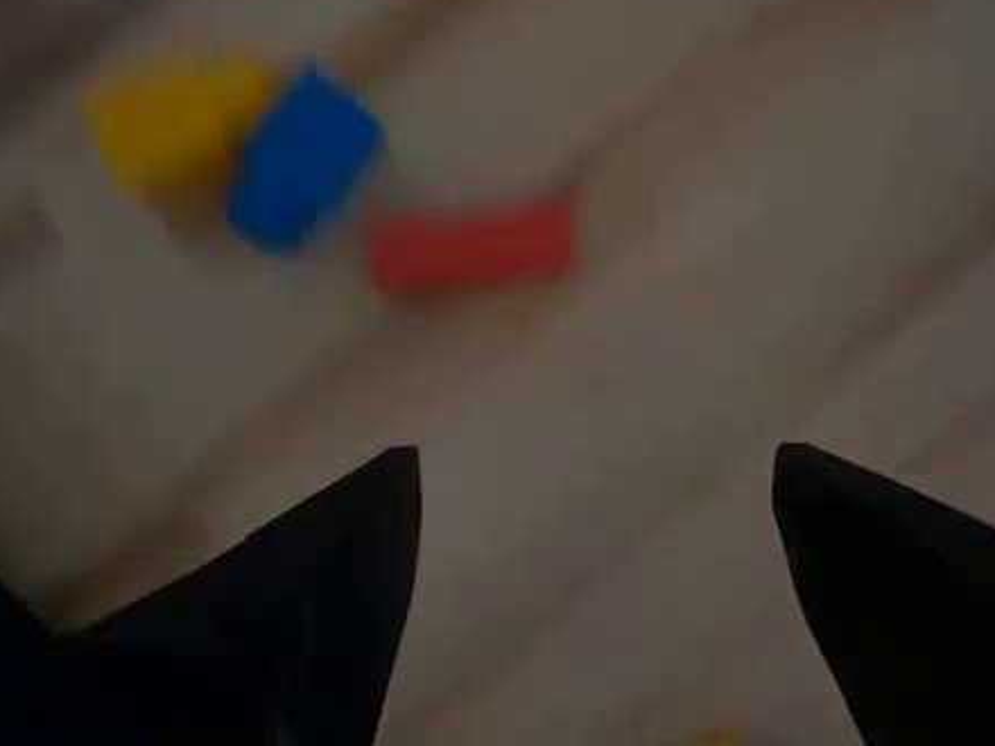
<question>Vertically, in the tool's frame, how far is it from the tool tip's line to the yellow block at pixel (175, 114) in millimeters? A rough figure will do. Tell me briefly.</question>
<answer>I'd say 45 mm up.</answer>
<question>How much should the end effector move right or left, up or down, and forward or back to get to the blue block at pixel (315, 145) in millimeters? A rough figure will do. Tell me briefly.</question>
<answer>You'd move 85 mm to the left, 35 mm up and 153 mm forward.</answer>
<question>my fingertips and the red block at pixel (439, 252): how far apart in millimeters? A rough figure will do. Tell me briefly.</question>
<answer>Around 171 mm to the red block at pixel (439, 252).</answer>
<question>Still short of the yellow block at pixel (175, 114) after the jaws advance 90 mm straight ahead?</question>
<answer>yes</answer>
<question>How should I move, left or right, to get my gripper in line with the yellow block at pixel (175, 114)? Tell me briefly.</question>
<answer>It's left for the yellow block at pixel (175, 114).</answer>
